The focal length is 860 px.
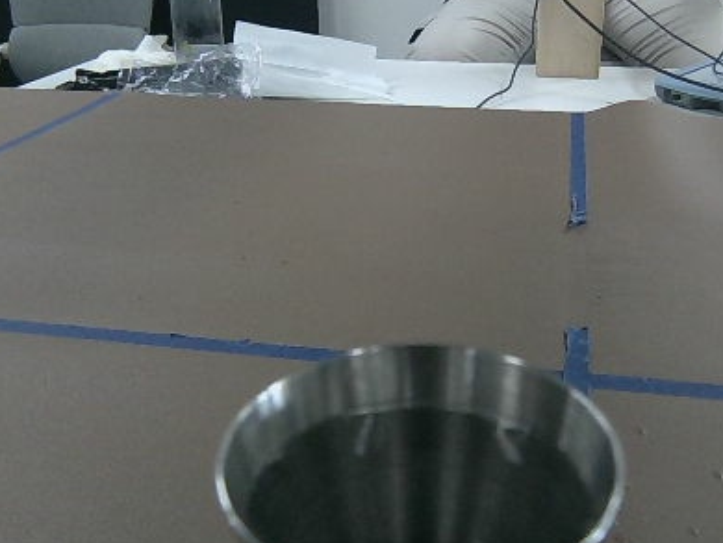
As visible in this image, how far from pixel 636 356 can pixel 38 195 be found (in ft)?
1.22

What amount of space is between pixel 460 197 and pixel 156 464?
0.900 feet

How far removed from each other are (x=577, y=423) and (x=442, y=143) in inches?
20.51

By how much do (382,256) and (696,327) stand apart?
0.507ft

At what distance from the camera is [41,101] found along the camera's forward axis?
75.5 cm

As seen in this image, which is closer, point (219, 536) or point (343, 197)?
point (219, 536)

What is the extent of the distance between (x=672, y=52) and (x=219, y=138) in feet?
3.48

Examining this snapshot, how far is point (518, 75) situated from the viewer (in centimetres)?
127.9

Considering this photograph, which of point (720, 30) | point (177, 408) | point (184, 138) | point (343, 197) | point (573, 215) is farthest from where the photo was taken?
point (720, 30)

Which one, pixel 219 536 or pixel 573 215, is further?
pixel 573 215

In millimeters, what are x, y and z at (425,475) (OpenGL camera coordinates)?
(9, -28, -121)

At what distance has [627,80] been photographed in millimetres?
1227

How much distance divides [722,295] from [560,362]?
3.96 inches

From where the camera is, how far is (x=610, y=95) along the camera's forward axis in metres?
1.15

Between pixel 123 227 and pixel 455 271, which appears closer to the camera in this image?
pixel 455 271

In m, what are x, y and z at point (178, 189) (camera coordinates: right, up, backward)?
(-0.113, 0.051, -0.538)

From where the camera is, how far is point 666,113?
26.12 inches

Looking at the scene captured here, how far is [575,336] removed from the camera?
1.179 feet

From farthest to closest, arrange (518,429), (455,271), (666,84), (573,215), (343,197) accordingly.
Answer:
(666,84) → (343,197) → (573,215) → (455,271) → (518,429)

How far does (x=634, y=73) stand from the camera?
1.28 m

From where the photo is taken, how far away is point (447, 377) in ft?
0.39

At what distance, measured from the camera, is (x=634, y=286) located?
0.40 meters

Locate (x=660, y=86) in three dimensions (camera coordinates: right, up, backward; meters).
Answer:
(0.394, 0.243, -1.103)
